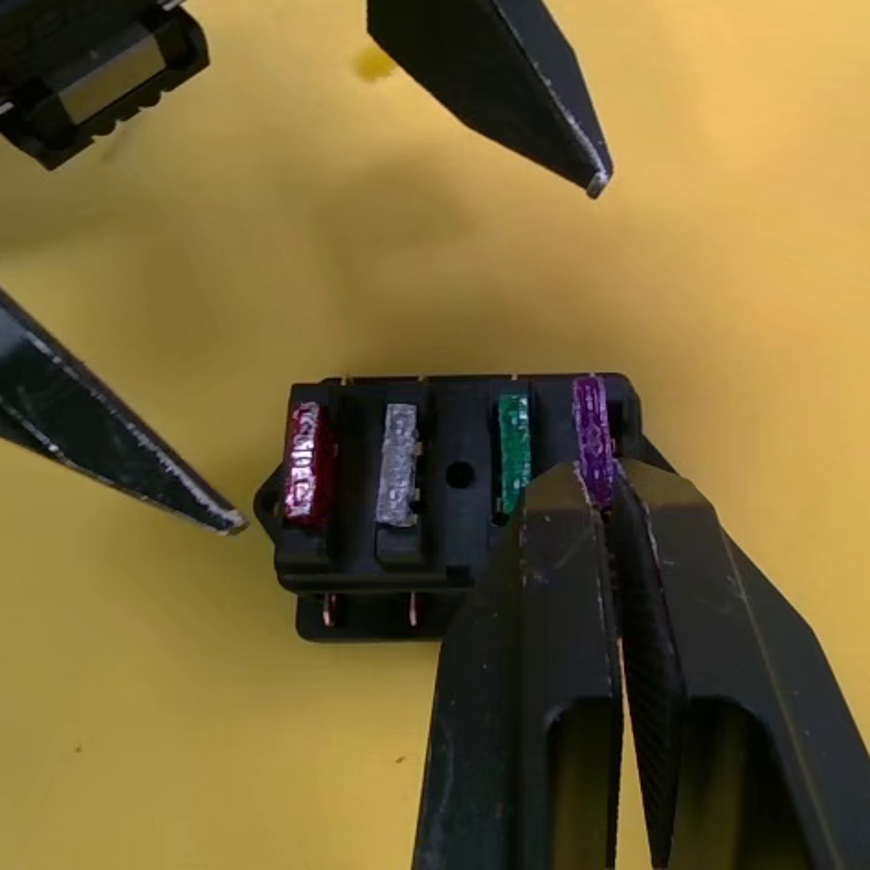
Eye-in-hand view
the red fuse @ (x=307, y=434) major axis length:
0.9 inches
